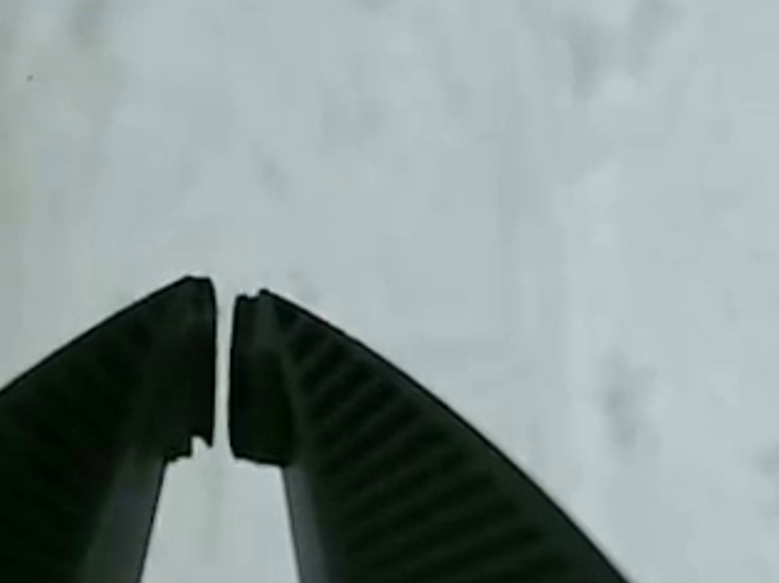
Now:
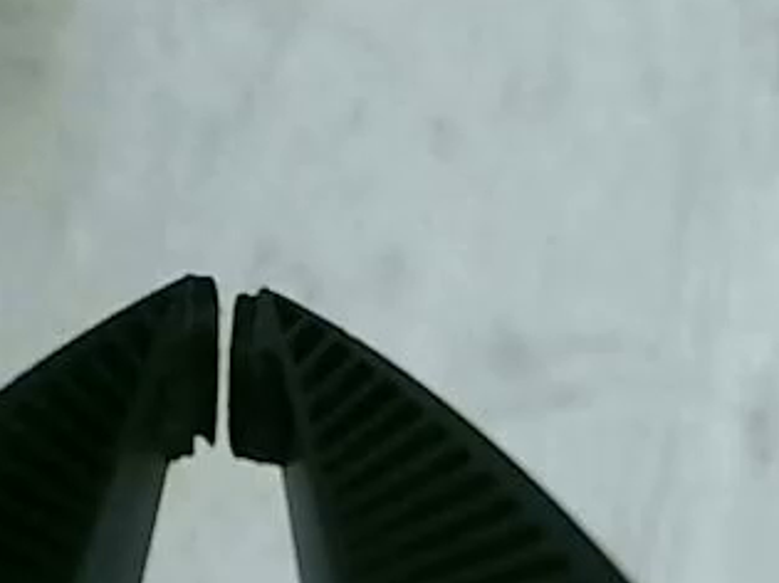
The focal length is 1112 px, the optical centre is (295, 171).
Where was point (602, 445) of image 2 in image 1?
hidden
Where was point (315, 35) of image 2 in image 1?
[136, 102]
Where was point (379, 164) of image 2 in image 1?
[215, 212]
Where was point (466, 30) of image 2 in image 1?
[276, 76]
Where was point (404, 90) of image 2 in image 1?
[227, 139]
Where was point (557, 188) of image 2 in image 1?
[386, 209]
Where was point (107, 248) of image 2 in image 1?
out of view
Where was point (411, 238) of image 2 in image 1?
[257, 276]
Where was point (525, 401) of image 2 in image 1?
hidden
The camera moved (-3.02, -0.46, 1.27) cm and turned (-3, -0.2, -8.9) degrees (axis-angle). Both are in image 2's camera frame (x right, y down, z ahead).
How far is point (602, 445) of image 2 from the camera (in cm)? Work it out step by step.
Match in image 1: hidden, so can't triangulate
Estimated depth ≈ 20.9 cm
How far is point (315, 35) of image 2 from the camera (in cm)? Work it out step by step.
Match in image 1: (136, 102)
Lens distortion: small
Corrected for the turn = (136, 102) rotated by (3, 0.2, 8.9) degrees = (156, 20)
Parallax in x = 156 − 315 = -159 px
Pixels from centre = 156 − 295 = -139 px
Depth = (focal length × move right − pixels from centre × move ahead) / parallax = (1112 × (-3.02) − (-139) × 1.27) / (-159) = (-3358.24 − (-176.53)) / (-159) = -3181.71 / (-159) = 20.0 cm
